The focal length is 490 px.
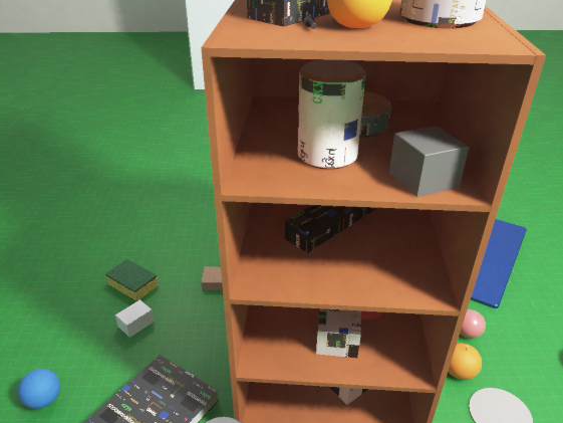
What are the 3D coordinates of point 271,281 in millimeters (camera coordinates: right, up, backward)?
(-14, -94, -659)

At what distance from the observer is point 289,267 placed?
2.241 ft

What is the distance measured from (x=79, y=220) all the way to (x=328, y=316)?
0.868m

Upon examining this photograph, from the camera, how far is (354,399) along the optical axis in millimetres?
867

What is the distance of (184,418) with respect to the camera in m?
0.815

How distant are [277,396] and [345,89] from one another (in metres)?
0.575

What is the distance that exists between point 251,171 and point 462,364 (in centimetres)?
56.5

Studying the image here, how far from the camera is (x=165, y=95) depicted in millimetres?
2110

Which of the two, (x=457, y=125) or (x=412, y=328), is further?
(x=412, y=328)

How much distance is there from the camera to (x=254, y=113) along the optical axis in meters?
0.733

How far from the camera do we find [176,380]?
0.879 metres

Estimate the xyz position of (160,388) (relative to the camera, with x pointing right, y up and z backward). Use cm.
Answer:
(-21.5, -31.3, -86.5)

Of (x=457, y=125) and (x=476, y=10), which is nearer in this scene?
(x=476, y=10)

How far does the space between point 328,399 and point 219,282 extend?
36.6 cm

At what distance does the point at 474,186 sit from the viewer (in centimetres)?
56.0

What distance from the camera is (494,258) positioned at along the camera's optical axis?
46.89 inches

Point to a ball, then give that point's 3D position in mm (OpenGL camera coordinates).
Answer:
[473, 325], at (377, -223, -963)
